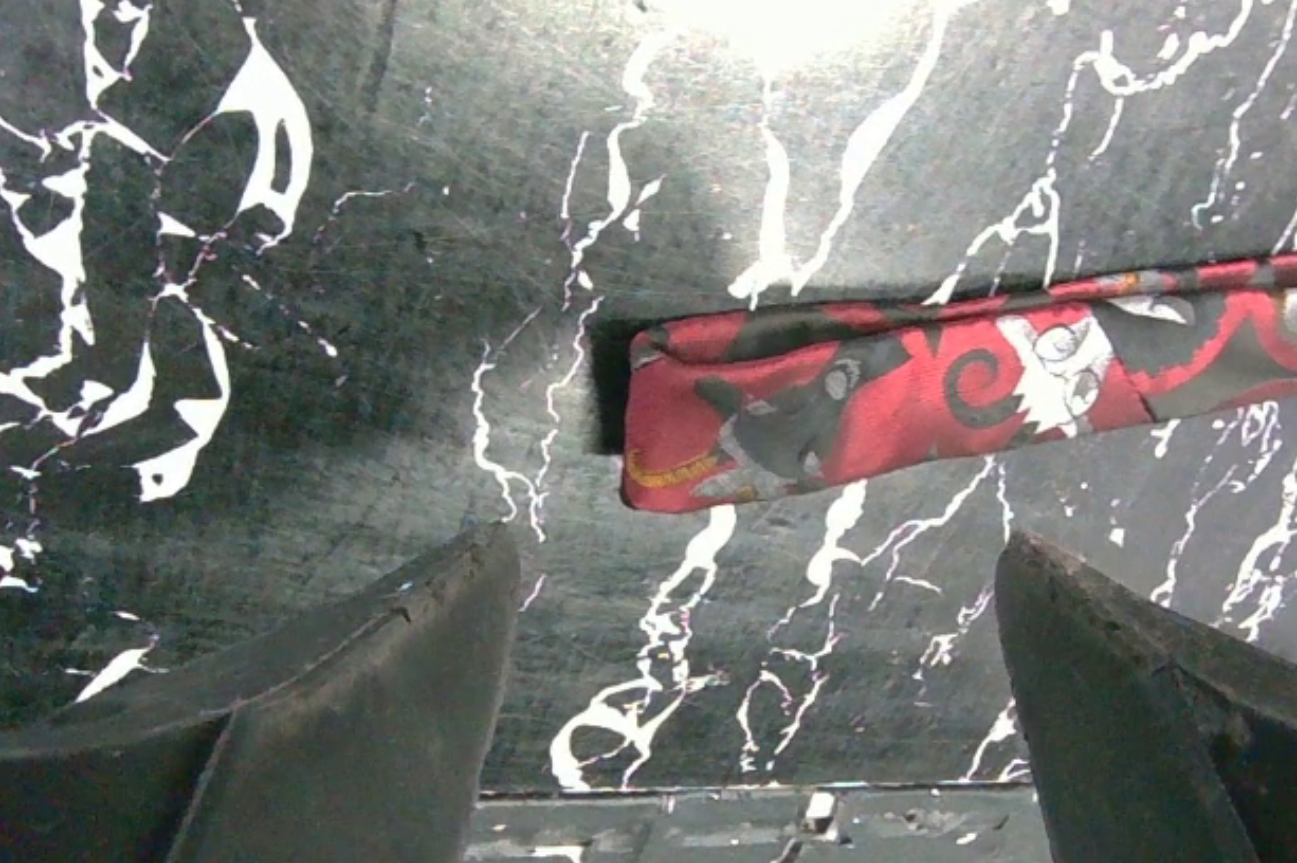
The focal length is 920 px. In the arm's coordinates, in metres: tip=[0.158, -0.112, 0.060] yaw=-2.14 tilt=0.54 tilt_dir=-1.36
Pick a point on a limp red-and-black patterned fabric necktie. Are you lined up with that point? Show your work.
Limp red-and-black patterned fabric necktie: at (794, 398)
Spot straight below the gripper: (694, 463)
Error right in the picture ~ 0.021 m
Error up in the picture ~ 0.010 m
Picture right, in the arm's axes = (cos(yaw), sin(yaw)) = (cos(-2.14), sin(-2.14)) = (-0.539, -0.842)
Picture up, in the arm's axes = (-sin(yaw), cos(yaw)) = (0.842, -0.539)
Move = error right * picture right + error up * picture up = 0.021 * (-0.539, -0.842) + 0.010 * (0.842, -0.539) = (-0.003, -0.023) m
Goal = tip + move = (0.158, -0.112) + (-0.003, -0.023) = (0.155, -0.135) m
Length of the move = sqrt((-0.003)**2 + (-0.023)**2) = 0.023 m
Lined up (within 0.02 m)? 0.023 >= 0.02, so no
